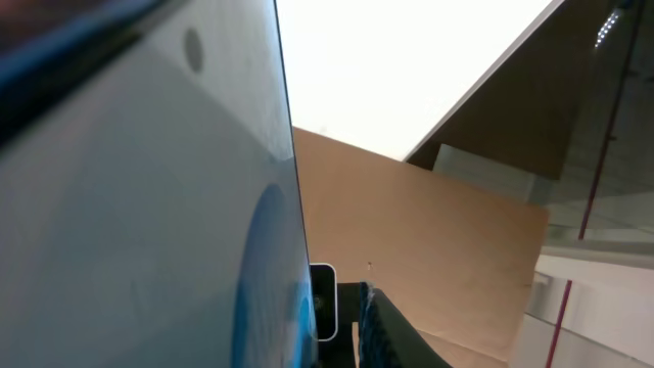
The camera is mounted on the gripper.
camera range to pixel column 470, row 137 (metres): 0.91
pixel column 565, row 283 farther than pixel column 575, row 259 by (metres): 0.73
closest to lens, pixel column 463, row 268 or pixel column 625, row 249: pixel column 463, row 268
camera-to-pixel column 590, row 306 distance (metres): 2.55
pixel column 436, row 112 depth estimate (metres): 0.56
